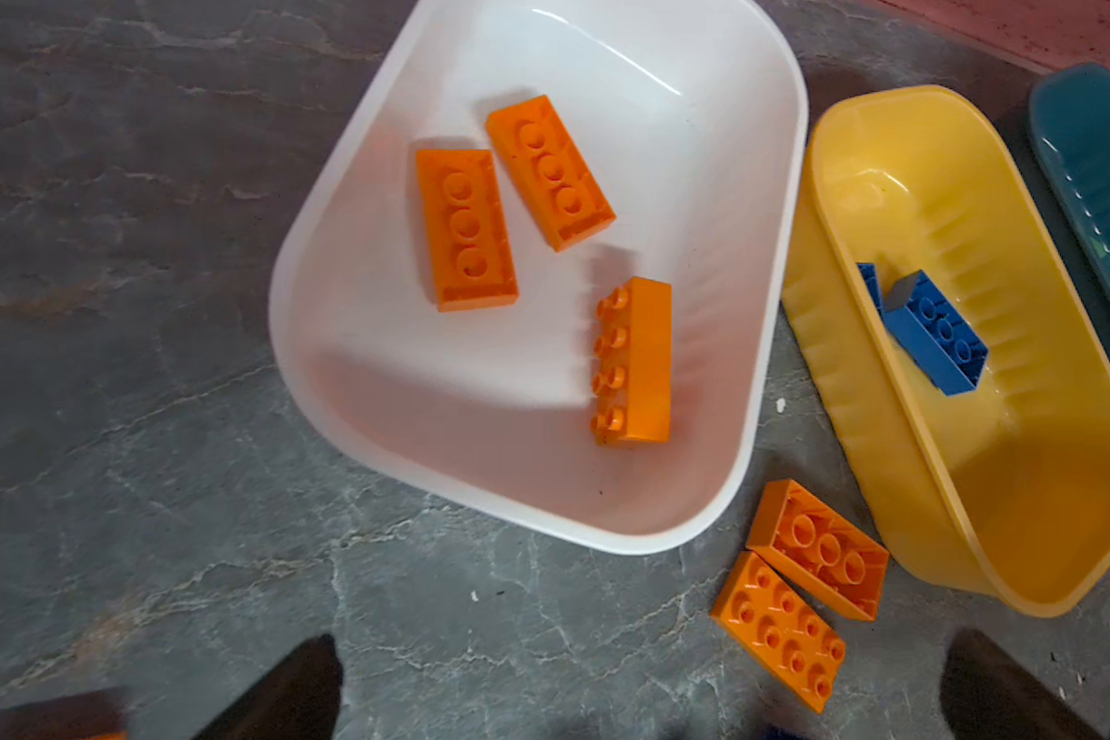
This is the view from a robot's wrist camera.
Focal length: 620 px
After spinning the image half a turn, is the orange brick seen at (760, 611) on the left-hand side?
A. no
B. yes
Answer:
B.
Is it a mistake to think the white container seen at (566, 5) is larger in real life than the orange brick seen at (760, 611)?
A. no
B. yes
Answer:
A.
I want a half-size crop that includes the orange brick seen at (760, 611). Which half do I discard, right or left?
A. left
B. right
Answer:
A.
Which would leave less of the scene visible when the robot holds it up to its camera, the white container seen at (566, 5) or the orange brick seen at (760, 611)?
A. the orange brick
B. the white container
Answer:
B.
